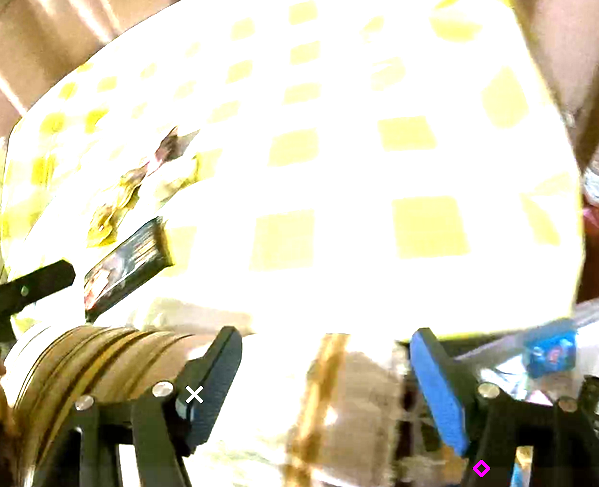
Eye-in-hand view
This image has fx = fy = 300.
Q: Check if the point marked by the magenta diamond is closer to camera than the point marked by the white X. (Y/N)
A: Y
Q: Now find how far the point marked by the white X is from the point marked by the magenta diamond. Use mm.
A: 75 millimeters
